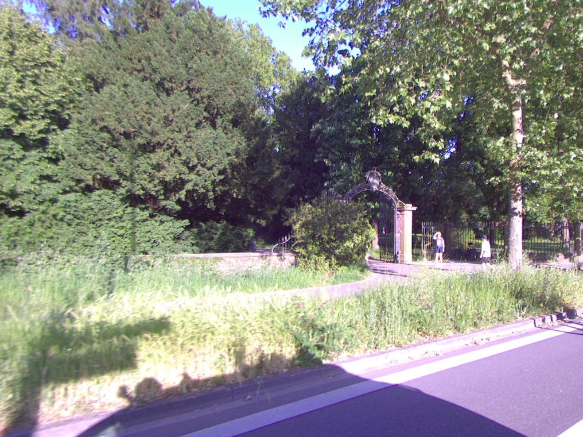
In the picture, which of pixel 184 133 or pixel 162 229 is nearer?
pixel 162 229

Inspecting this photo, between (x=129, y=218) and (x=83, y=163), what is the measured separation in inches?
132

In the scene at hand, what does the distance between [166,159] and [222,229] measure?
680 cm

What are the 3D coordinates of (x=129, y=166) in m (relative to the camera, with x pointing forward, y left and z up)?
(20.87, 7.39, 2.30)

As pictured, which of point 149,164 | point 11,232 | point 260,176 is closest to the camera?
point 11,232

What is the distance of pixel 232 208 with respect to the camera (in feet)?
90.5

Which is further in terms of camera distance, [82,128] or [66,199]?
[82,128]

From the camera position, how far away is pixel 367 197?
33064 mm

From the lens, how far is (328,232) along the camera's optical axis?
18.8 meters

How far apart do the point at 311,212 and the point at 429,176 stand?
14913 millimetres

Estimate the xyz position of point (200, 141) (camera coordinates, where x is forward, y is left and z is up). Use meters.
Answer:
(20.59, 4.12, 3.38)

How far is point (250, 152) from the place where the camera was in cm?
2324

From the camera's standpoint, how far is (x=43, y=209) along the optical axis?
20.9 metres

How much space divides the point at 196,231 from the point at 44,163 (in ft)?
27.2

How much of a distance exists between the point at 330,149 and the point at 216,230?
12.9 metres

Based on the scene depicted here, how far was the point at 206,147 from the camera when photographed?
20.7 m

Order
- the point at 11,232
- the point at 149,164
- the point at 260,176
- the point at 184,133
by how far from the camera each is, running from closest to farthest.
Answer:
the point at 11,232 < the point at 149,164 < the point at 260,176 < the point at 184,133

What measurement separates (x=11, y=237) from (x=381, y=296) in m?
18.5

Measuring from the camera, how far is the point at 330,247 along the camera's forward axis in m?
18.8

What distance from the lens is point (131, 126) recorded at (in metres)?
21.7

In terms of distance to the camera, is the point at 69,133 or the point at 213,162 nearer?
the point at 213,162

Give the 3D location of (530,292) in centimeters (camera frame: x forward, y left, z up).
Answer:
(826, -470, -141)

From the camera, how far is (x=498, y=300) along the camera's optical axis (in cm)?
805
